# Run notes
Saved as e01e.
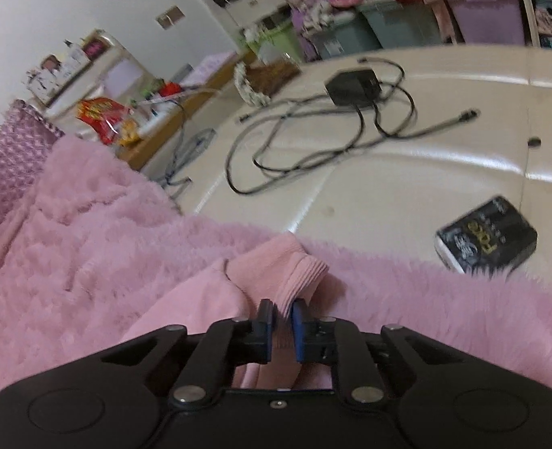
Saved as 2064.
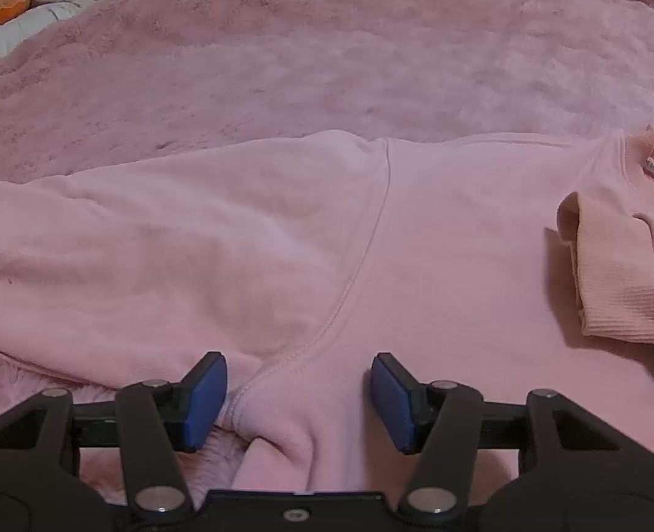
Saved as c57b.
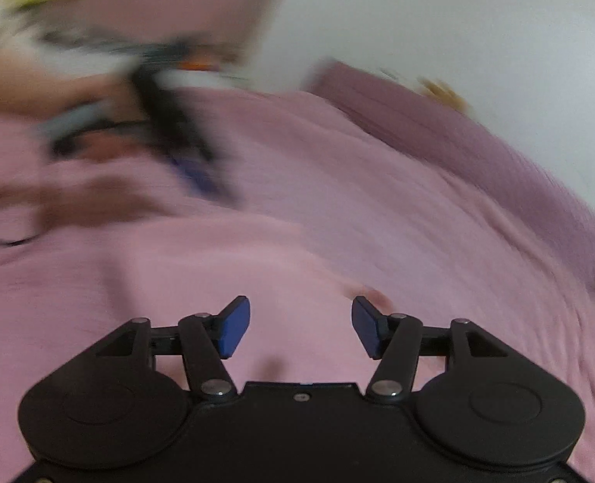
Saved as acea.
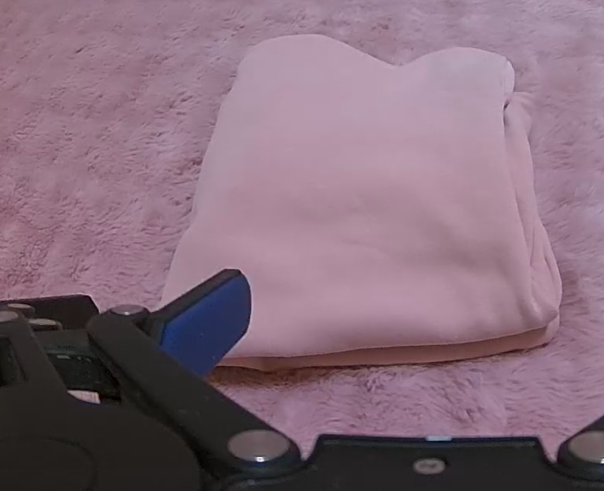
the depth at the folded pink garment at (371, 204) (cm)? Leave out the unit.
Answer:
34.0
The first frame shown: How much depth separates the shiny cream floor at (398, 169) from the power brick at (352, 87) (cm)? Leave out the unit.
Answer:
9.7
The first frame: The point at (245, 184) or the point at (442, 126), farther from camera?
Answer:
point at (245, 184)
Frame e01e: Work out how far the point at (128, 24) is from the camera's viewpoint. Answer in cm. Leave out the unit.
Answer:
128.0
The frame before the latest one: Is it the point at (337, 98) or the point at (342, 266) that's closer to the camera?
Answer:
point at (342, 266)
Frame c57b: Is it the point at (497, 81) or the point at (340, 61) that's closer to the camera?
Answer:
point at (497, 81)
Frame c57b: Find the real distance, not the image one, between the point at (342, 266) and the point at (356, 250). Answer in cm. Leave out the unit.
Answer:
8.8
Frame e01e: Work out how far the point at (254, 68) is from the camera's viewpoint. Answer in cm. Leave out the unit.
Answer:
59.2
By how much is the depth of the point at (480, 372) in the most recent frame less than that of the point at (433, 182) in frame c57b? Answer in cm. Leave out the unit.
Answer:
74.3
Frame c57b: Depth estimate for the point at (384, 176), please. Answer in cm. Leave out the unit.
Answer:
99.3
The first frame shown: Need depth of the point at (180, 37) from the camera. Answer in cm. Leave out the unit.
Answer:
149.4
